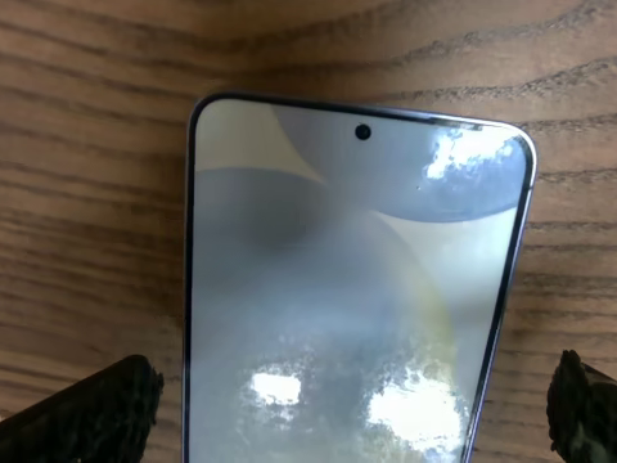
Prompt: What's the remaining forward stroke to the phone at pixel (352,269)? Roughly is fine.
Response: The phone at pixel (352,269) is 1 in ahead.

